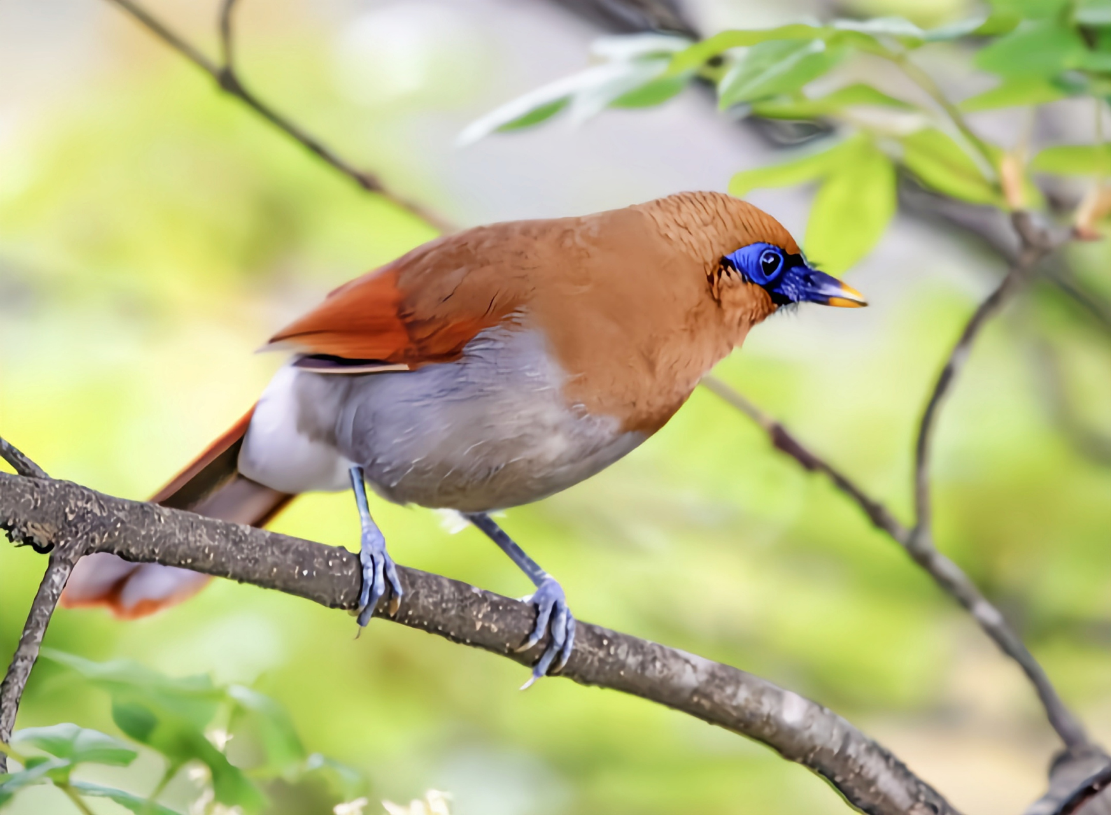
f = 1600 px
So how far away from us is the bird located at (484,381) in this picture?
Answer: ~413 mm
